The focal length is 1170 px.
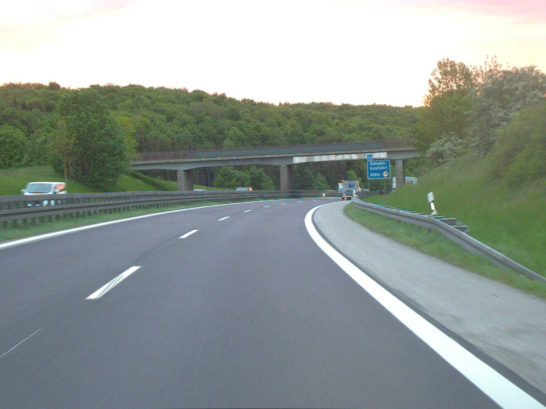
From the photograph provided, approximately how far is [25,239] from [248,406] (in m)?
22.4

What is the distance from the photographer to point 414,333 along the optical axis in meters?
12.2

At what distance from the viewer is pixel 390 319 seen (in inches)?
528

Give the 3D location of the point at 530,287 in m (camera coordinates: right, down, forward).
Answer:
(3.73, 1.19, 17.03)

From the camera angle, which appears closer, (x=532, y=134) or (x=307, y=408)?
(x=307, y=408)

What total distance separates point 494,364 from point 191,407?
3248 mm

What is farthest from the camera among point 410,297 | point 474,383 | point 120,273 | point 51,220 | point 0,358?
point 51,220

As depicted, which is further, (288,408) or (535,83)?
(535,83)

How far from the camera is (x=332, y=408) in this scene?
8.06 m

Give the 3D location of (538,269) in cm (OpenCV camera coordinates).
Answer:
(422, 103, 1864)

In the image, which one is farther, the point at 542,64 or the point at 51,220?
the point at 542,64

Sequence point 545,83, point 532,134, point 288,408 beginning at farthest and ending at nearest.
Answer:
point 545,83 > point 532,134 > point 288,408

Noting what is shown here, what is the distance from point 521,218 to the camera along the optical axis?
1296 inches

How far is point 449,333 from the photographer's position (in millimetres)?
12136

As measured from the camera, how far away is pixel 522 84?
72329 mm

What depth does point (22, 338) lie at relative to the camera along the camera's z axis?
37.6 feet

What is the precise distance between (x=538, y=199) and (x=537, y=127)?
9919mm

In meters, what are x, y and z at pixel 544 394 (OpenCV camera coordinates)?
(2.01, 1.40, 8.71)

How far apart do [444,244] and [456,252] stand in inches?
77.1

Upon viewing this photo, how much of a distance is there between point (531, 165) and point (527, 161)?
1.33ft

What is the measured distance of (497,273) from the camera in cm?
1950

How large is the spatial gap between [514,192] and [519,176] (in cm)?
90

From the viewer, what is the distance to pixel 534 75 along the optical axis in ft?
238
